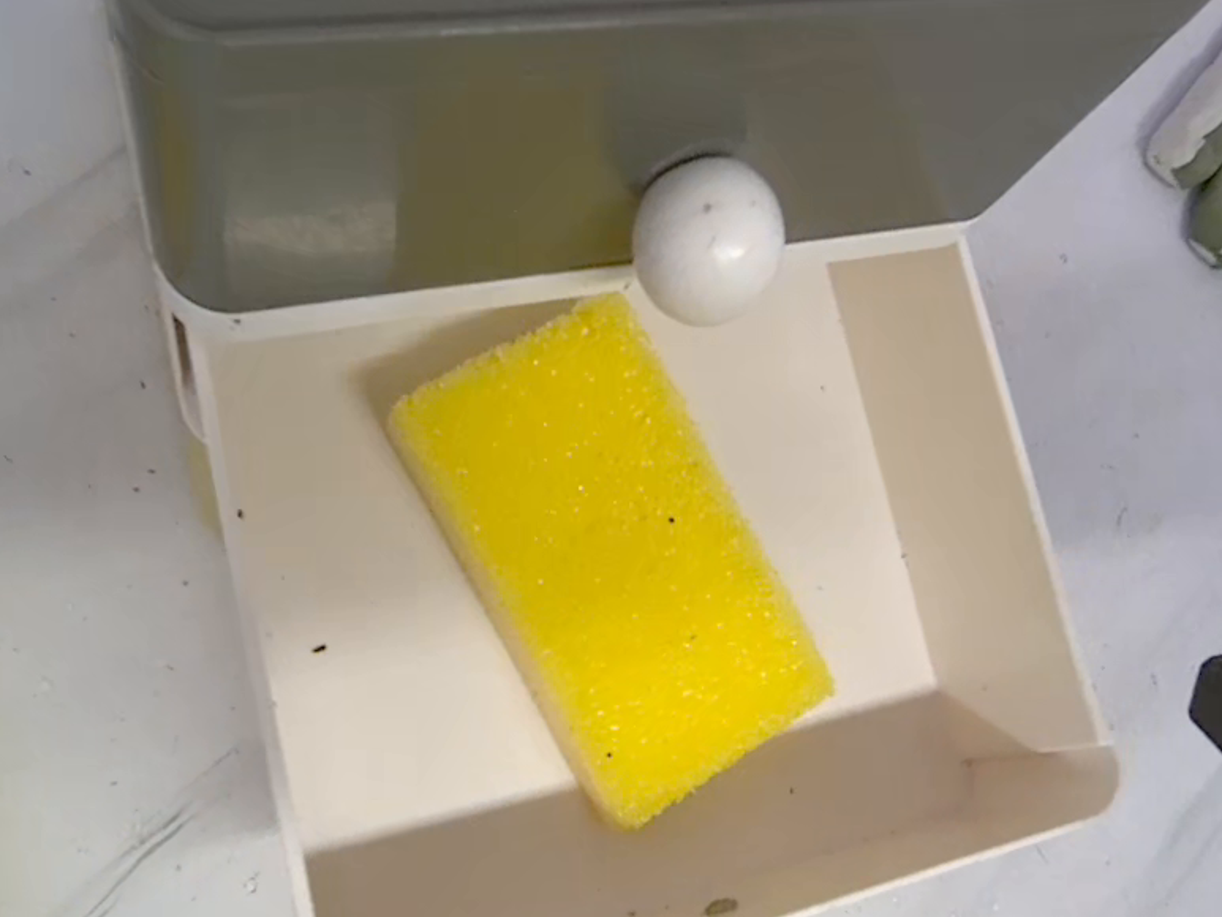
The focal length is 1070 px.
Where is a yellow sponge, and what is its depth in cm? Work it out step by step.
Pixel: (554, 448)
Opposite edges: (496, 348), (728, 764)
Size in pixels = √((728 - 496)² + (764 - 348)²) = 476 px
Real size ≈ 11.5 cm
Distance from the camera = focal length · real size / size in pixels = 1070 · 11.5 / 476 = 25.9 cm
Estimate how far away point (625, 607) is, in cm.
27.1
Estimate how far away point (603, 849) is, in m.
0.281
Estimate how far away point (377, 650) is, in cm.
27.3
